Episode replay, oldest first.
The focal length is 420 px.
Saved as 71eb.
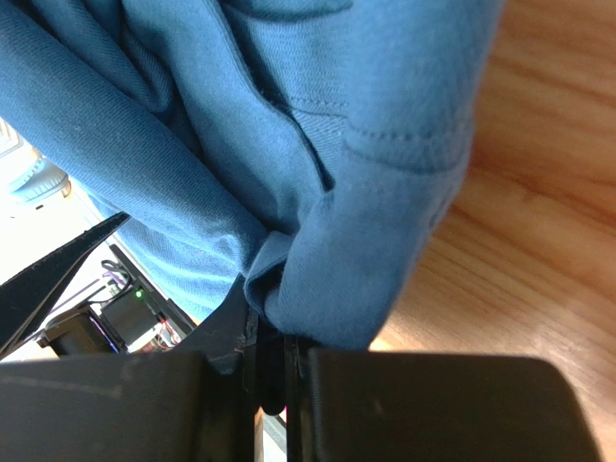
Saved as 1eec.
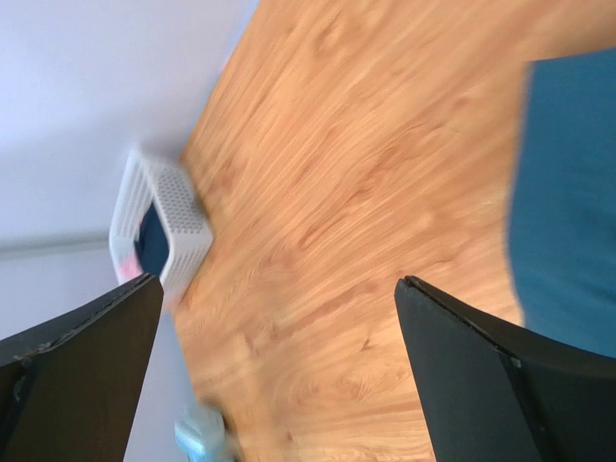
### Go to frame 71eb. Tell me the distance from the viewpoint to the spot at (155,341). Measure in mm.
roughly 534mm

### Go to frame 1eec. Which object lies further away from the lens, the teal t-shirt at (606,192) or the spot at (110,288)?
the spot at (110,288)

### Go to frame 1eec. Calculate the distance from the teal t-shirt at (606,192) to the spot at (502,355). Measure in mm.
roughly 297mm

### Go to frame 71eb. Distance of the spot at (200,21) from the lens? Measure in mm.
roughly 102mm

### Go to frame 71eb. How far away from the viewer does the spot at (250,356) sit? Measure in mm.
roughly 76mm

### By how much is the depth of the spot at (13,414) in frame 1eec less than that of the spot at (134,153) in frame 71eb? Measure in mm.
53mm

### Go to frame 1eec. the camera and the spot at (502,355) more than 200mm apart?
no

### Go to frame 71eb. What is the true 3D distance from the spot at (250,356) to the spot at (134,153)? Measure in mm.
roughly 74mm

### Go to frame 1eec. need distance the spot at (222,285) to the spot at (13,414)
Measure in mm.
roughly 729mm

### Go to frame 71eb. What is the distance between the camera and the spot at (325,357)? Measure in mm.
roughly 35mm

